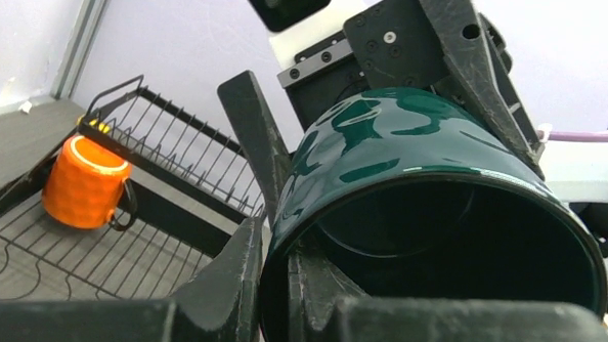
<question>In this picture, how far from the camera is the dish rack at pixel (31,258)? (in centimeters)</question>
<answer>It's roughly 47.4 cm from the lens.</answer>
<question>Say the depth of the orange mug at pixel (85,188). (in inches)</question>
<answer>I'd say 20.4 in.</answer>
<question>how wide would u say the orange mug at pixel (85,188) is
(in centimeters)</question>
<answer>10.8 cm</answer>
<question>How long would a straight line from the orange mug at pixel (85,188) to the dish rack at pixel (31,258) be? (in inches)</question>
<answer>About 3.7 in apart.</answer>
